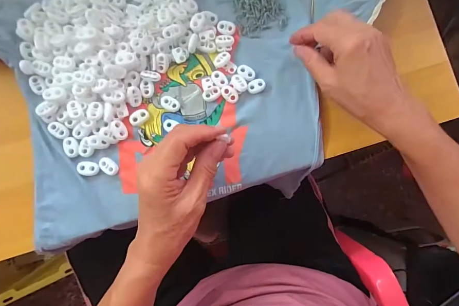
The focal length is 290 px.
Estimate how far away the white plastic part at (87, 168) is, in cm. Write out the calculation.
Opposite edges: (76, 168), (99, 168)
Actual span ≈ 2.5 cm
Span in pixels = 99 - 76 = 23 px
Depth = focal length × actual span / span in pixels = 290 × 2.5 / 23 = 31.5 cm
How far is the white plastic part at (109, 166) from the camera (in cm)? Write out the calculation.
Opposite edges: (100, 159), (117, 173)
Actual span ≈ 2.4 cm
Span in pixels = √((117 - 100)² + (173 - 159)²) = 22 px
Depth = focal length × actual span / span in pixels = 290 × 2.4 / 22 = 31.6 cm
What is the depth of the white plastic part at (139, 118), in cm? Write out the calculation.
Opposite edges: (131, 124), (147, 110)
Actual span ≈ 2.4 cm
Span in pixels = √((147 - 131)² + (124 - 110)²) = 21 px
Depth = focal length × actual span / span in pixels = 290 × 2.4 / 21 = 33.1 cm
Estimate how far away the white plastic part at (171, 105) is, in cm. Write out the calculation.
Opposite edges: (160, 98), (179, 109)
Actual span ≈ 2.5 cm
Span in pixels = √((179 - 160)² + (109 - 98)²) = 22 px
Depth = focal length × actual span / span in pixels = 290 × 2.5 / 22 = 33.0 cm
